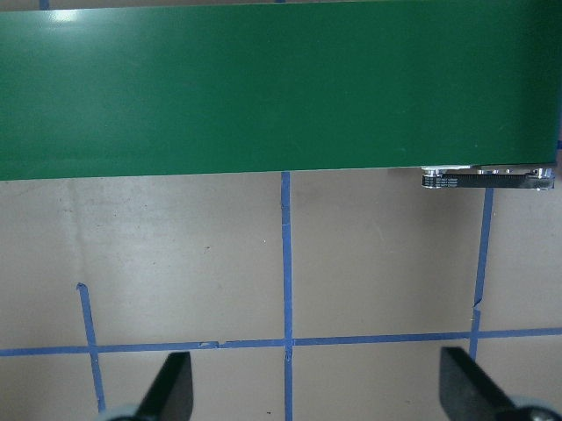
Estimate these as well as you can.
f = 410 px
### I'd like the distance from the camera to pixel column 419, row 318.
a) 155.7 centimetres b) 51.5 centimetres c) 89.5 centimetres d) 29.6 centimetres
b

### Camera-to-pixel column 355, row 293 range?
a) 181.0 centimetres b) 26.6 centimetres c) 95.5 centimetres d) 50.4 centimetres
d

### Tell me the distance between pixel column 63, row 367 and pixel column 109, row 79.
a) 37.1 centimetres b) 71.7 centimetres c) 19.2 centimetres
a

### the camera and pixel column 82, row 260 more than 90 centimetres apart?
a) Yes b) No
b

